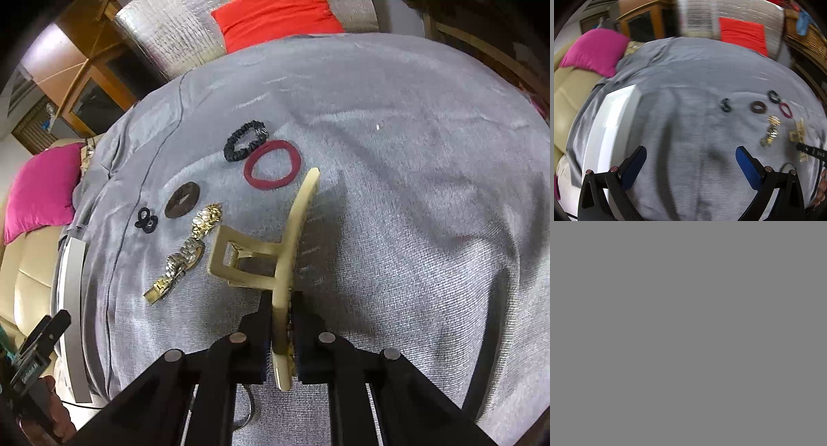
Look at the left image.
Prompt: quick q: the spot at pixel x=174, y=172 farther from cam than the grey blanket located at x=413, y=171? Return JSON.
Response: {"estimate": true}

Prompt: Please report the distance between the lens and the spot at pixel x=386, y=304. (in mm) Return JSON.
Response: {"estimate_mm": 101}

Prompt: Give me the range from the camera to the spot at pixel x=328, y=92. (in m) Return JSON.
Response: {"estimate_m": 0.203}

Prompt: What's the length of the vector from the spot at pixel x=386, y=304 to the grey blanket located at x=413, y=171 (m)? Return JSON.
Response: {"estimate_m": 0.097}

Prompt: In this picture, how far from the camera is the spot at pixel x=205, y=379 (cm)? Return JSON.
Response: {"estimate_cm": 5.4}

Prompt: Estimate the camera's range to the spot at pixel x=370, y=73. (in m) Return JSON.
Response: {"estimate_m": 0.198}

